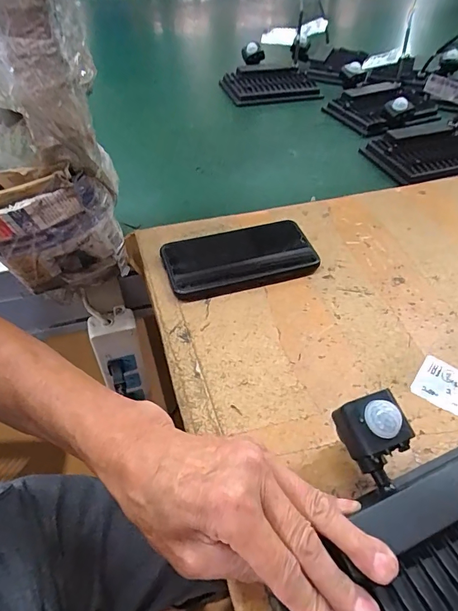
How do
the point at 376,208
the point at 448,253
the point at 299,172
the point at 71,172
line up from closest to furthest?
the point at 71,172 → the point at 448,253 → the point at 376,208 → the point at 299,172

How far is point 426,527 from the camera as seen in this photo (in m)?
0.233

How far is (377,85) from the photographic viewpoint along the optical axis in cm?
84.6

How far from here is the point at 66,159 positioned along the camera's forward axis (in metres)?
0.351

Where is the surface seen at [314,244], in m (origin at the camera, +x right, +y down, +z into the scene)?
(0.095, -0.068, 0.445)

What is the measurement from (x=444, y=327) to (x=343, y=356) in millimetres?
107

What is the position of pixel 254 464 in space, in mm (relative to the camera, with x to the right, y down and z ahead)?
(14, 85, 216)

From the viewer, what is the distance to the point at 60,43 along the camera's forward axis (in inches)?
11.64

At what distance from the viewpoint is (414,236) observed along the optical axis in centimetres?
46.6

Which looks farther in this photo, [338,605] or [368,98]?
[368,98]

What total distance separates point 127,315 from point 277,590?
360 millimetres

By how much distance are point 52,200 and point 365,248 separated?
1.065 ft

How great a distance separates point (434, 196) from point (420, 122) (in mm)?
277

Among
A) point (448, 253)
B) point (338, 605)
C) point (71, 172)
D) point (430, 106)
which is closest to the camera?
point (338, 605)

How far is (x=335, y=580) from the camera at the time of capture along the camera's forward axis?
208 millimetres

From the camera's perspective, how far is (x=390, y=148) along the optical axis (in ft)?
2.081

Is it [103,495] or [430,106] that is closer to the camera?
[103,495]

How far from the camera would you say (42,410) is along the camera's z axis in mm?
278

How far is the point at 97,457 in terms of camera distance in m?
0.249

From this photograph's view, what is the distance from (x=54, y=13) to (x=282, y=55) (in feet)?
2.902

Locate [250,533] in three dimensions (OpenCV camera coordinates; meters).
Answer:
(0.011, 0.113, 0.199)

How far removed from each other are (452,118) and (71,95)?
68.2 cm

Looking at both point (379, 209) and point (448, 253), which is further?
point (379, 209)
